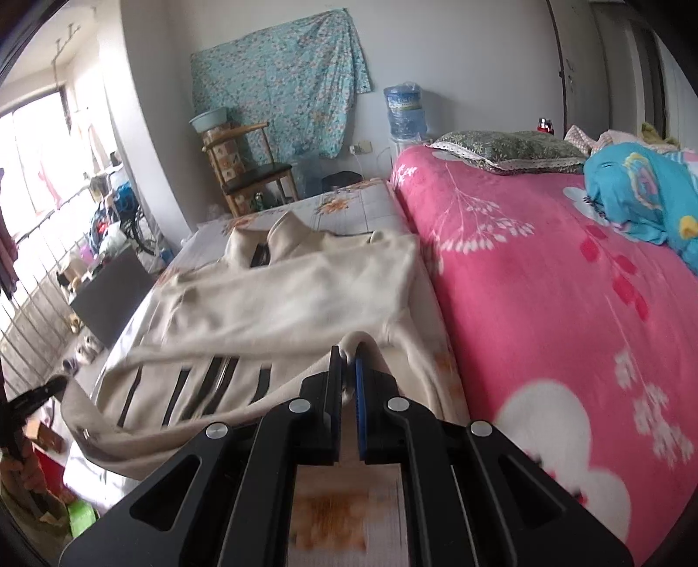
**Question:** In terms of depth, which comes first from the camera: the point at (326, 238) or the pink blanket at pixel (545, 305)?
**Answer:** the pink blanket at pixel (545, 305)

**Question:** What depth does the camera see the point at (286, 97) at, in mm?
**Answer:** 1538 mm

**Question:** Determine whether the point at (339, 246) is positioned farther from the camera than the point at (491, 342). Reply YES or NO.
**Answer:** YES

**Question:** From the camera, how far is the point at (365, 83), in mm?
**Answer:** 1476 mm

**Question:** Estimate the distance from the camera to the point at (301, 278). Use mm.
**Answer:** 373 mm

